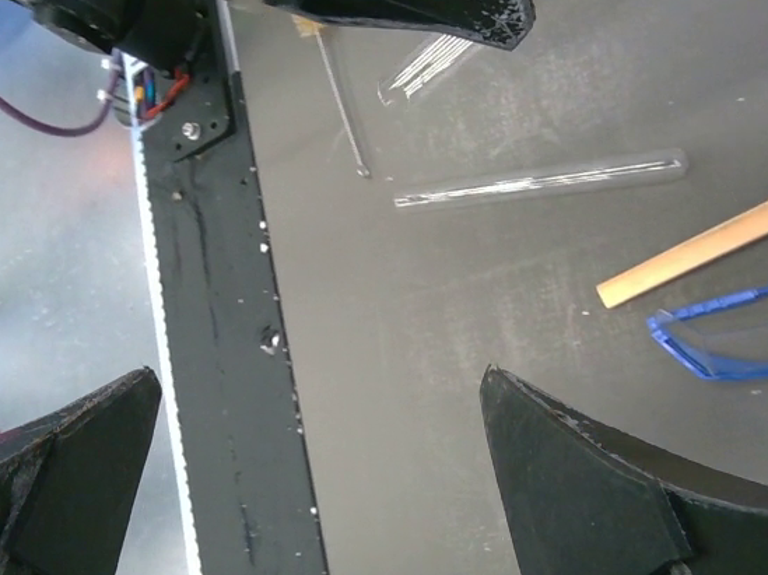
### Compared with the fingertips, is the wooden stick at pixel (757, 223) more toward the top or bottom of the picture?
top

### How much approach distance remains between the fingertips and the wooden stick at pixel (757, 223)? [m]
0.096

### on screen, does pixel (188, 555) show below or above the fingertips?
below

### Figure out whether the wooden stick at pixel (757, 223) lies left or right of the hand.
right

